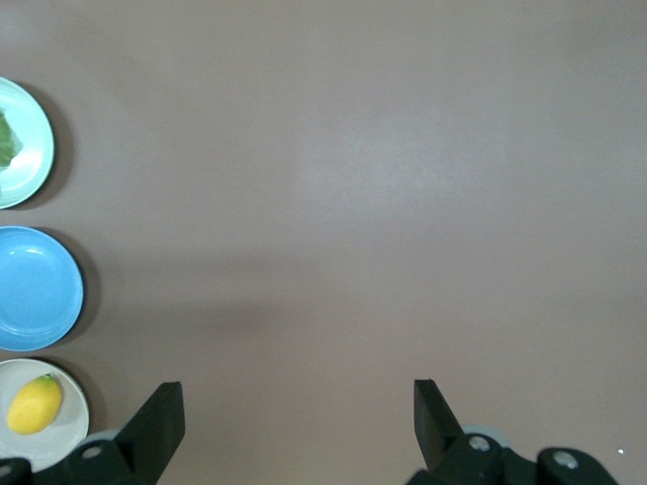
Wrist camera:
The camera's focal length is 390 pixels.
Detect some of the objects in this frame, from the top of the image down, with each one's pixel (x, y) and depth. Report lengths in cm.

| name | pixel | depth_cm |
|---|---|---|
| green leafy vegetable | [8, 143] | 58.3 |
| white plate | [28, 170] | 58.7 |
| blue plate | [41, 289] | 61.4 |
| yellow lemon | [35, 406] | 59.0 |
| white plate | [70, 426] | 63.4 |

